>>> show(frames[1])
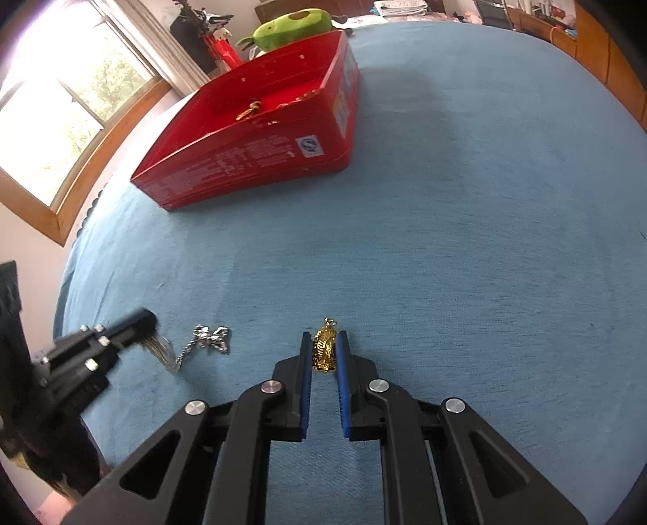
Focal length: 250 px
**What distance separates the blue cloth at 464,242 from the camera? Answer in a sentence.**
By my estimate, the blue cloth at 464,242 is 13.2 centimeters from the camera.

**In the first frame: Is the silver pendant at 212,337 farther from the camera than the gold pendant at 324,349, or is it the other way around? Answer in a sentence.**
Of the pair the silver pendant at 212,337 and the gold pendant at 324,349, the one farther out is the silver pendant.

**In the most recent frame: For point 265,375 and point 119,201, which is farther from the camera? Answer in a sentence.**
Comparing point 265,375 with point 119,201, the object at greater depth is point 119,201.

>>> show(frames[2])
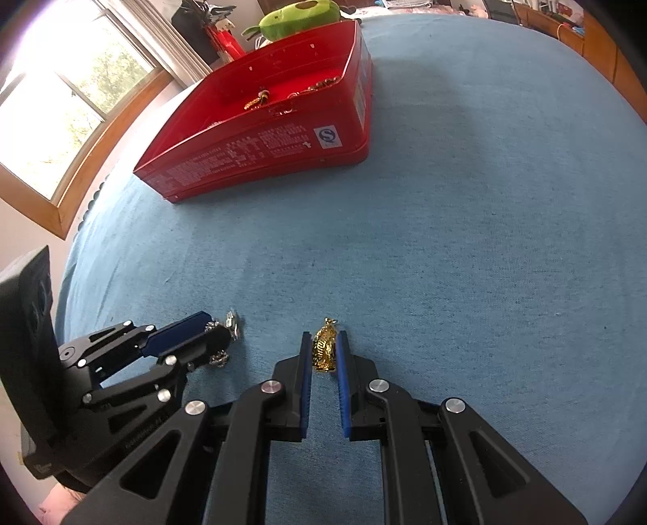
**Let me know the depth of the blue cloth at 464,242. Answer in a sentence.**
Measured from the camera, the blue cloth at 464,242 is 12.9 centimeters away.

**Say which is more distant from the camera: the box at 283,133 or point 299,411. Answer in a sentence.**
Seen from the camera, of the box at 283,133 and point 299,411 the further one is the box at 283,133.

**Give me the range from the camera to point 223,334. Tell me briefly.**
The camera sees point 223,334 at a depth of 15.5 centimeters.

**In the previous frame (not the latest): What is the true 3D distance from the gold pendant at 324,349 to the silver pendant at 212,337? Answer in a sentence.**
The segment joining the gold pendant at 324,349 and the silver pendant at 212,337 has a length of 9.1 centimeters.

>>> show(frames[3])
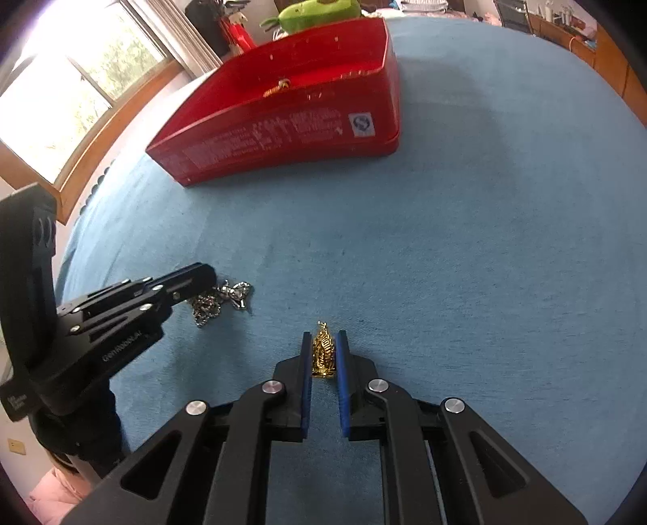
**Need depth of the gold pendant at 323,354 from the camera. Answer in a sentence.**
Seen from the camera, the gold pendant at 323,354 lies at a depth of 12.1 centimeters.

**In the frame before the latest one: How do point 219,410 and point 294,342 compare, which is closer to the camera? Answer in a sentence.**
Between point 219,410 and point 294,342, the one closer to the camera is point 219,410.

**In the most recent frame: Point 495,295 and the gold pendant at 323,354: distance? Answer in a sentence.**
The distance from point 495,295 to the gold pendant at 323,354 is 9.8 centimeters.

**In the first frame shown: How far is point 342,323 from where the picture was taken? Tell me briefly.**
Point 342,323 is at a depth of 14.2 centimeters.

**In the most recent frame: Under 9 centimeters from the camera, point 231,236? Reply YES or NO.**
NO

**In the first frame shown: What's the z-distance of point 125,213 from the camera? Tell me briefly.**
The camera is separated from point 125,213 by 33.9 centimeters.

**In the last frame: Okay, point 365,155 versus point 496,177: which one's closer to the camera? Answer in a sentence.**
Between point 496,177 and point 365,155, the nearer to the camera turns out to be point 496,177.

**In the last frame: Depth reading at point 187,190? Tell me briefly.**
The z-distance from the camera to point 187,190 is 23.9 centimeters.

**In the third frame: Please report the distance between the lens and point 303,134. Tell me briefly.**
Looking through the camera, point 303,134 is about 16.0 centimeters away.

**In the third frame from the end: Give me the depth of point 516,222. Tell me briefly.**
The distance from the camera to point 516,222 is 12.3 centimeters.

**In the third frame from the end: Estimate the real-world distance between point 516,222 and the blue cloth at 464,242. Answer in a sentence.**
In the real scene, point 516,222 and the blue cloth at 464,242 are separated by 4.4 centimeters, point to point.

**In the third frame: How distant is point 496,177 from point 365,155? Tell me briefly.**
Going straight from point 365,155 to point 496,177 covers 9.9 centimeters.

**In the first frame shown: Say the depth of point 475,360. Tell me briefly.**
The distance from the camera to point 475,360 is 10.8 centimeters.

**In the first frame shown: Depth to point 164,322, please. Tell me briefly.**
The camera sees point 164,322 at a depth of 19.4 centimeters.

